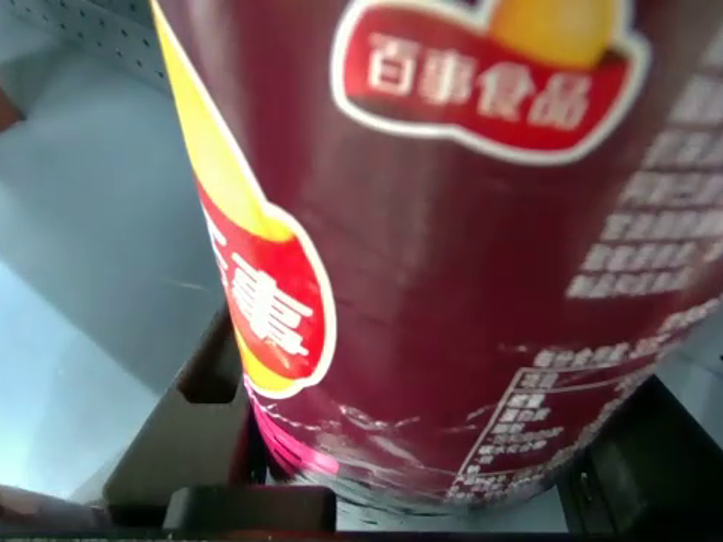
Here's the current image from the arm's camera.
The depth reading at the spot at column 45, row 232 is 31.2 centimetres.
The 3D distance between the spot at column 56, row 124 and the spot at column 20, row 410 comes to 22.8 centimetres.
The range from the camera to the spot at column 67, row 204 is 32.6 centimetres.
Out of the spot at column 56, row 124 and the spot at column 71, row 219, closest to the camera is the spot at column 71, row 219.
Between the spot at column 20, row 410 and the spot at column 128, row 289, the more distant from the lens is the spot at column 128, row 289.
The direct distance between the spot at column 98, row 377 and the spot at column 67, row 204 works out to 13.9 centimetres.
